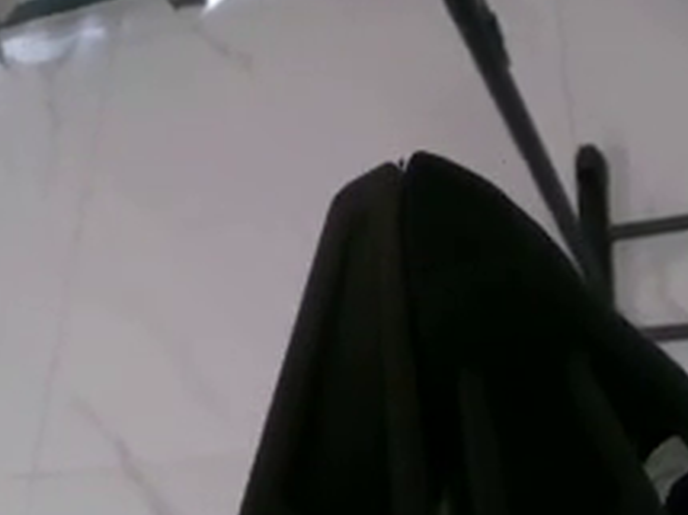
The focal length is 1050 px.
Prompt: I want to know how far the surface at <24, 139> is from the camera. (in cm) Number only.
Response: 181.4

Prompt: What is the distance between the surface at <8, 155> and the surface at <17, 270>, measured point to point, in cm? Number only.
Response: 24.7

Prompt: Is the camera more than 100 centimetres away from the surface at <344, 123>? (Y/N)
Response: Y.

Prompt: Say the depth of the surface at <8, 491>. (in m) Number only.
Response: 1.481

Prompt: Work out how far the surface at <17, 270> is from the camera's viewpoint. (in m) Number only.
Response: 1.675

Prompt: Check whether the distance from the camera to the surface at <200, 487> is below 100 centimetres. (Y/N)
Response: N.

